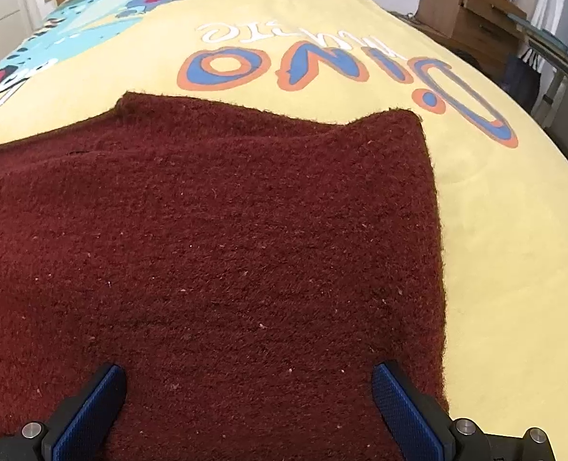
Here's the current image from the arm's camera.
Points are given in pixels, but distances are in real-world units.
Distance, point (243, 29) to point (420, 133)? Round it. Spell it out.
Thirty-two centimetres.

Compute the depth of point (263, 80) in camera coordinates. Round it. Spell it out.
Twenty-two centimetres.

which is nearer, point (243, 29) or point (420, 133)
Point (420, 133).

Which one is closer to the lens, point (434, 385) or point (450, 295), in this image?
Point (434, 385).

ok so point (457, 318) and point (265, 394), which one is further away from the camera in this shot
Point (457, 318).

What distance separates point (265, 394) from point (457, 318)? Round it. Spell it out.
Nine centimetres.

